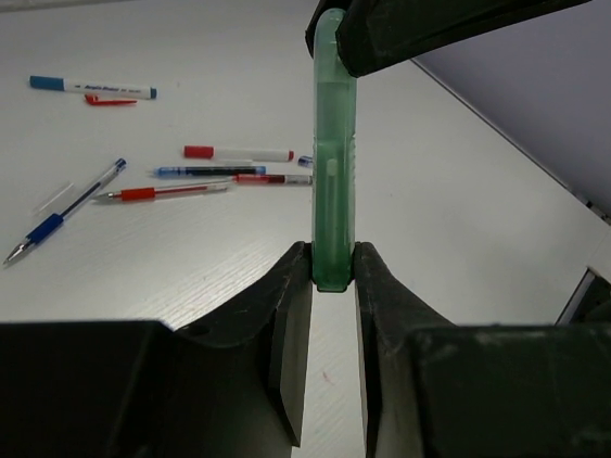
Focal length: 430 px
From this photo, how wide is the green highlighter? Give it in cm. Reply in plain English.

To fit around the green highlighter, the fingers should spread 1.2 cm.

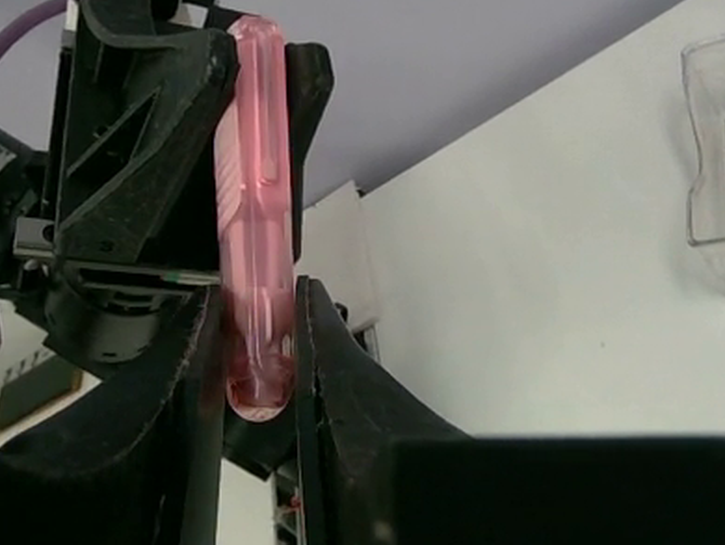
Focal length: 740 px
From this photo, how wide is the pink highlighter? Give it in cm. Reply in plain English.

To fit around the pink highlighter, the fingers should spread 1.5 cm.

